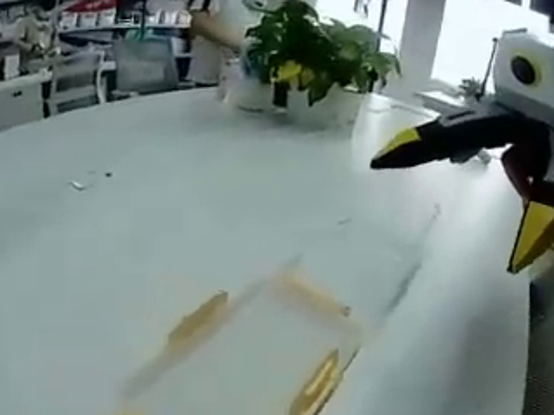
Taking the point at 212,396 as the reference, the big white table at 2,282 is farther away by 7 cm.
Of the point at 546,68 and the point at 14,153, the one sitting further away is the point at 14,153.
The potted plant at 315,56 is more remote from the camera than the point at 106,151 by 19 cm.
The image puts the point at 110,280 at a depth of 31 cm.
From the viewpoint of this photo, the point at 51,47 is 357 cm away.
